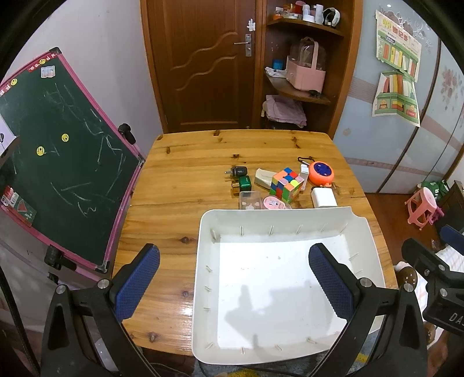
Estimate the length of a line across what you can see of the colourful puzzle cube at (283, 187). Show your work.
Real size ≈ 7.2 cm
Endpoints: (278, 198), (293, 171)
Apparent size = √((293 - 278)² + (198 - 171)²) = 31 px
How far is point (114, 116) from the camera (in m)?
0.80
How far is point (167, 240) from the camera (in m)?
0.36
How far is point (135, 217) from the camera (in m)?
0.39
